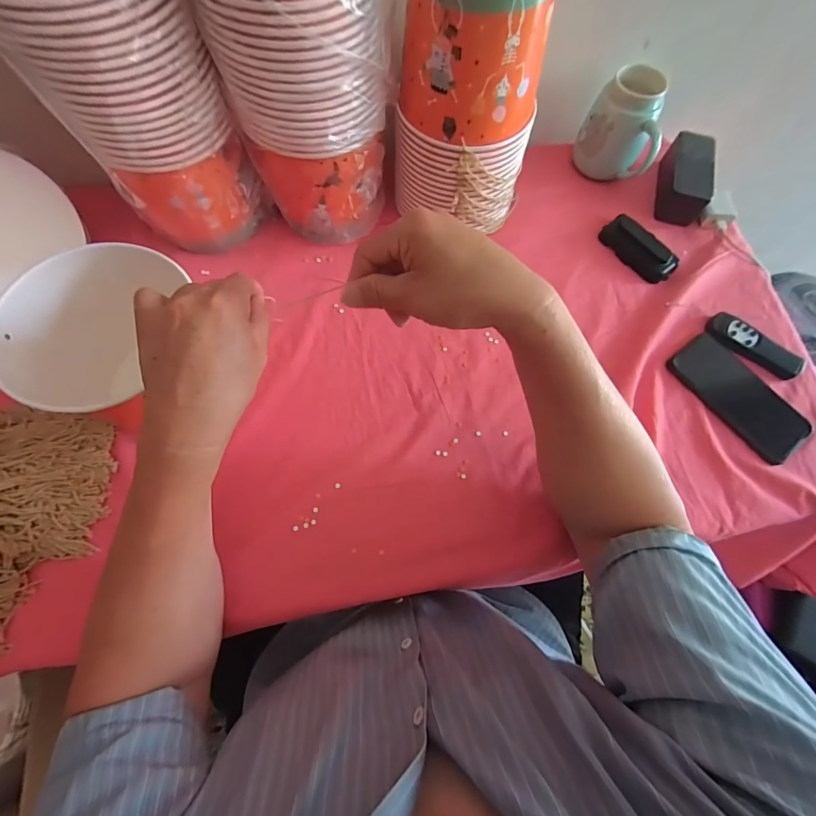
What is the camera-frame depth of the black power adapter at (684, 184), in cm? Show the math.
Edges: (693, 132), (681, 226)
Real span across the view ≈ 13.6 cm
Apparent span = √((693 − 681)² + (226 − 132)²) = 95 px
Focal length ≈ 380 px
Depth = focal length × real span ÷ apparent span = 380 × 13.6 ÷ 95 = 54.4 cm
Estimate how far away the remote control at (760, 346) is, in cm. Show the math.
Edges: (710, 317), (798, 374)
Real span across the view ≈ 13.2 cm
Apparent span = √((798 − 710)² + (374 − 317)²) = 105 px
Depth = focal length × real span ÷ apparent span = 380 × 13.2 ÷ 105 = 47.8 cm
